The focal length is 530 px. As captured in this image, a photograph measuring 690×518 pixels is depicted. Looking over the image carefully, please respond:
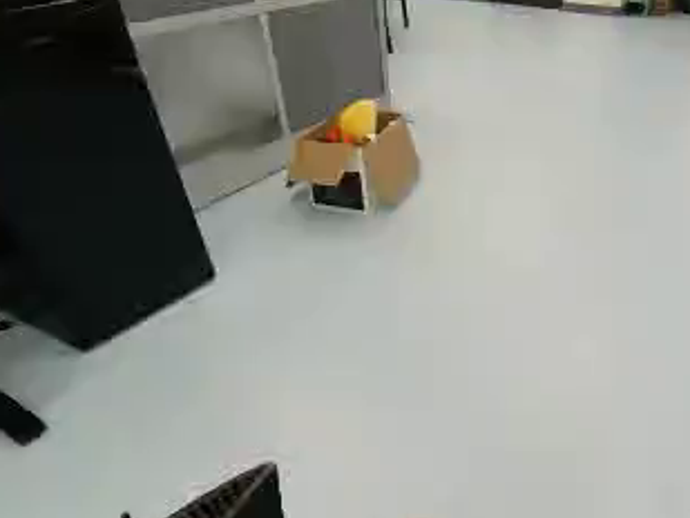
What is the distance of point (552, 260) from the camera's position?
1832 mm

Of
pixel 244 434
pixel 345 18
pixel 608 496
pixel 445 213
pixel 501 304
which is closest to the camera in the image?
pixel 608 496

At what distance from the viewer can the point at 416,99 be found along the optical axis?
3669 millimetres

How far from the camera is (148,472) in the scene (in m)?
1.271

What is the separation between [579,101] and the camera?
11.275 ft

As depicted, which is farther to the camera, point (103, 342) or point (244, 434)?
point (103, 342)

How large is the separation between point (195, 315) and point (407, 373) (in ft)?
2.331

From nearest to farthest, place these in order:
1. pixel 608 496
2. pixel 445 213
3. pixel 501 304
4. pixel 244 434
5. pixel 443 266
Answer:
pixel 608 496 < pixel 244 434 < pixel 501 304 < pixel 443 266 < pixel 445 213

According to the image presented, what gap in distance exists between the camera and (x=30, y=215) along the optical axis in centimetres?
149.1

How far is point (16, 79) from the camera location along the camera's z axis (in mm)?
1404

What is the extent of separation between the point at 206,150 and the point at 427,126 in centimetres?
131.3

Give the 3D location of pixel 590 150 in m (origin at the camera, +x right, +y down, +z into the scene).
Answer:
(1.251, -0.575, 2.688)

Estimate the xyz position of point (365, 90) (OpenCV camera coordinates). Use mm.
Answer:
(130, -852, 3038)

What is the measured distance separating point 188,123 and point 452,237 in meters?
1.041

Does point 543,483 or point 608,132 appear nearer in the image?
point 543,483

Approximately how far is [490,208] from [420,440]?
4.167 ft

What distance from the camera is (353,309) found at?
5.644ft

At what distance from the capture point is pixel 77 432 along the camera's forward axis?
55.96 inches

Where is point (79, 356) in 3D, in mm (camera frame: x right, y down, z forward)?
(-710, 284, 1689)

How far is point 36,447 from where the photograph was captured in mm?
1395

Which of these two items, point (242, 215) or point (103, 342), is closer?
point (103, 342)

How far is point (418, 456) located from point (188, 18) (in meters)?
1.696

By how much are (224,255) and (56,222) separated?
0.631 m
